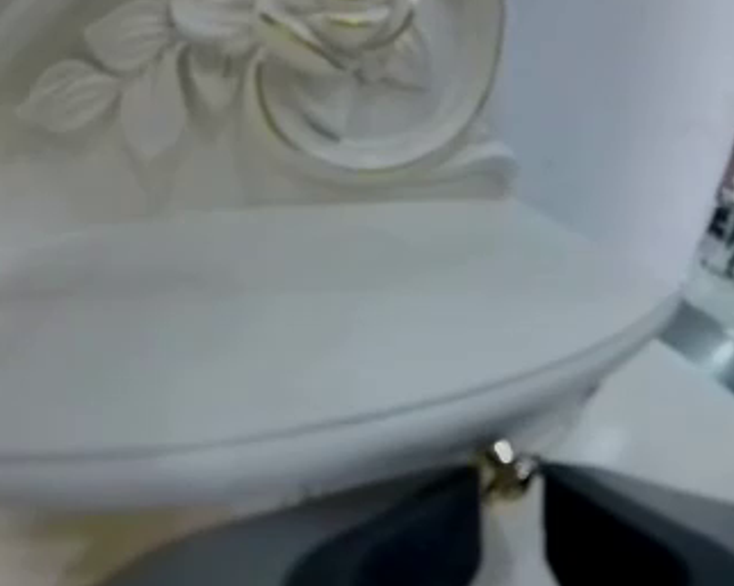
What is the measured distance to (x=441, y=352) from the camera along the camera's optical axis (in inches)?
3.15

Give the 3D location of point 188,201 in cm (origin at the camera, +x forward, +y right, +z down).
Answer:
(15.8, -8.2, -4.0)

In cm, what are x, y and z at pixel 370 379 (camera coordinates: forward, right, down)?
(7.3, 0.0, 1.8)

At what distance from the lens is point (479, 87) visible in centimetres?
15.5

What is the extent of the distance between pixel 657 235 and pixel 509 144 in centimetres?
28.3

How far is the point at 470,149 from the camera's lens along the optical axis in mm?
176

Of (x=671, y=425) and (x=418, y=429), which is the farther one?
(x=671, y=425)

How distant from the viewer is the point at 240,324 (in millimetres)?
91

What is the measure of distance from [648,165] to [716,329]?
7.822 ft

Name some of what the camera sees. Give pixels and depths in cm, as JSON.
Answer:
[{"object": "small gold drawer knob", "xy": [504, 473], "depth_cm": 9.1}, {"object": "carved rose scroll", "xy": [336, 10], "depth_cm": 11.5}]

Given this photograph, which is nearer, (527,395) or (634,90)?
(527,395)

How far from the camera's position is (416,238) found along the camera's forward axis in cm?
14.4

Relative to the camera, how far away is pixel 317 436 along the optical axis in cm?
6.3

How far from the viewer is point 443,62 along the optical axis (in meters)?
0.149

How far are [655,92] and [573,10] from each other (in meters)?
0.137

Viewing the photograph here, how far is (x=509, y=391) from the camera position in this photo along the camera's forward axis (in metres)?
0.070

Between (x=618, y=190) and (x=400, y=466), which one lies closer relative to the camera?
(x=400, y=466)

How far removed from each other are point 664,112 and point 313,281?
37.5 centimetres
